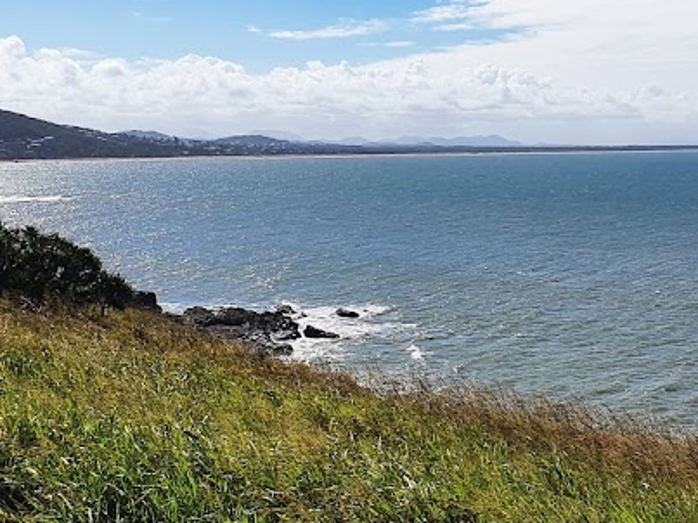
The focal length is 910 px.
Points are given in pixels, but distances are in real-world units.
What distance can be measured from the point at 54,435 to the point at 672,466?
39.2 ft

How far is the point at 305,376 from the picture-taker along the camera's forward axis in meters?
28.7

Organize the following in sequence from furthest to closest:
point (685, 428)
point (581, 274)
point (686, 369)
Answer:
point (581, 274) → point (686, 369) → point (685, 428)

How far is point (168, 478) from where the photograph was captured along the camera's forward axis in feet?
36.4

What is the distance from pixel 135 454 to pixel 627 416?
57.4ft

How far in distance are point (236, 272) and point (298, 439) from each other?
51.6 metres

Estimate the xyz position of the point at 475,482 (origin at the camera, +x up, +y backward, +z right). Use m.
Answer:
(-2.89, -11.81, 1.67)

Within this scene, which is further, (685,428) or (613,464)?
(685,428)

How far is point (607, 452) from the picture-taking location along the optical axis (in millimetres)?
19190

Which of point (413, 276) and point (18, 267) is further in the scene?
point (413, 276)

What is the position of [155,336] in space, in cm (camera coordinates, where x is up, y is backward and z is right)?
(-265, -3358, -658)

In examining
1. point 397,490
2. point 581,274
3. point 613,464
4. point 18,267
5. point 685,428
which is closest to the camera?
point 397,490

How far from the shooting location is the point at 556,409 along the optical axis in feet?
82.7

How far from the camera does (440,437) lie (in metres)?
16.9

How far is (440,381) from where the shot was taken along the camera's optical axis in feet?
105

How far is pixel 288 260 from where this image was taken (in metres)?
69.9

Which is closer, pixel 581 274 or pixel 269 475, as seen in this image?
pixel 269 475

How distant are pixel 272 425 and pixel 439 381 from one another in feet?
56.3

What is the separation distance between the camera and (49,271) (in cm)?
4008

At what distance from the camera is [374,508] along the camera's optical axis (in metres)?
10.5

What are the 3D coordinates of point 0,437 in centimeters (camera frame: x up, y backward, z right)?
(-221, -1241, -427)

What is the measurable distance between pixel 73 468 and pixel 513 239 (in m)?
67.5

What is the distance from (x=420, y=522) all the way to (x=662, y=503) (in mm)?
4449
